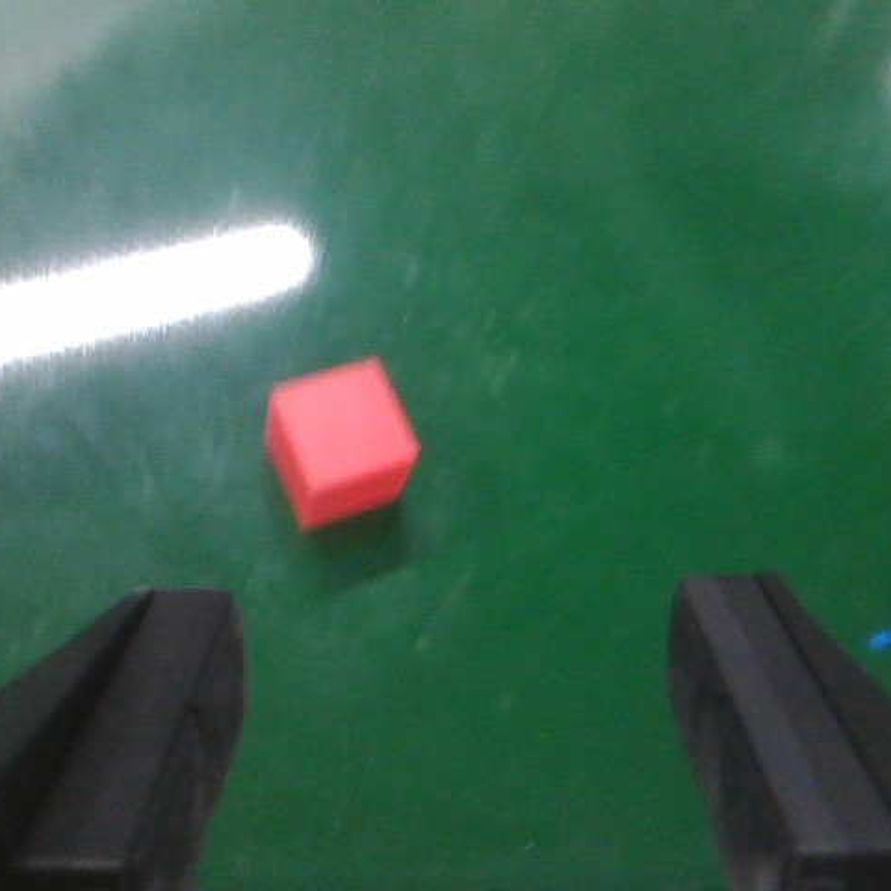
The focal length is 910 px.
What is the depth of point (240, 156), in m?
0.354
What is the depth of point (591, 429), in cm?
33.5
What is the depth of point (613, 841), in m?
0.270
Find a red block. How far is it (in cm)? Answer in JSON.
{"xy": [342, 444], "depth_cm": 27.5}
